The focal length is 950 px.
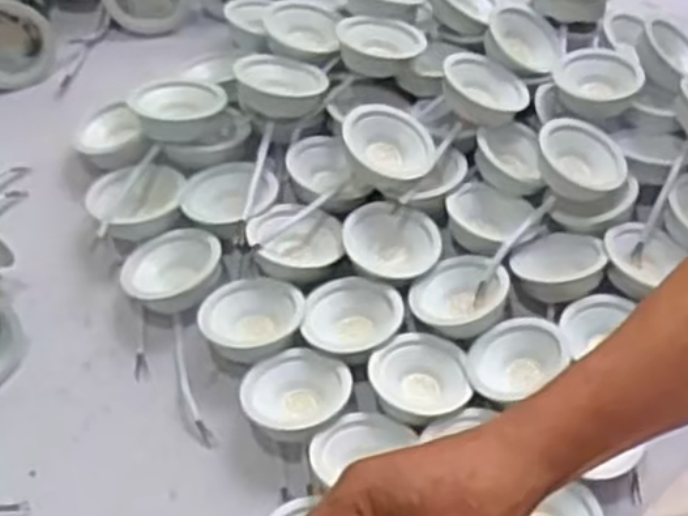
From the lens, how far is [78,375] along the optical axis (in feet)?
2.342

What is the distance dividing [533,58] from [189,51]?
0.307 meters

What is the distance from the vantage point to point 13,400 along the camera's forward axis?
0.701 meters

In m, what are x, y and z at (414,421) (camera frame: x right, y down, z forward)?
(0.047, 0.108, 0.630)

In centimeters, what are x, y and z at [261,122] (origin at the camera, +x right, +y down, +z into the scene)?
(-6.1, -10.5, 77.2)

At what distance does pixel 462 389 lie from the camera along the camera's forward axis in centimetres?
64.6

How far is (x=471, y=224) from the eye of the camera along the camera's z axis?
72.5 cm

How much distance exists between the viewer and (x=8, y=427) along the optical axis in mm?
691

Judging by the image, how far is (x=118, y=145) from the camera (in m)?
0.797

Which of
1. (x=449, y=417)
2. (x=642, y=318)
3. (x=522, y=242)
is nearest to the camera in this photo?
(x=642, y=318)

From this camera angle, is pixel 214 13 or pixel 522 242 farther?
pixel 214 13

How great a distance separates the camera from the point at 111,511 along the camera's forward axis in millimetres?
650

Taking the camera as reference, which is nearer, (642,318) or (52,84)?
(642,318)

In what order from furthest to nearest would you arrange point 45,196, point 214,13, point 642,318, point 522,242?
point 214,13 → point 45,196 → point 522,242 → point 642,318

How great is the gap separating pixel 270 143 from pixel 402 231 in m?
0.140

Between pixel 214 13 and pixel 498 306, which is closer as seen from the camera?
pixel 498 306

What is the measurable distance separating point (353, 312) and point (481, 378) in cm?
10.7

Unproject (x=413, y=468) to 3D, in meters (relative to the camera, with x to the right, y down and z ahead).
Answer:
(0.030, 0.090, 0.406)

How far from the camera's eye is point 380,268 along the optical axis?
704 mm

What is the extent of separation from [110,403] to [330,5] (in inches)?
15.33

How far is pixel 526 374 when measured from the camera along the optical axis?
0.641 m

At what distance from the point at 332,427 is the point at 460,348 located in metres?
0.105

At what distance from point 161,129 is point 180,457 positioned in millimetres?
249
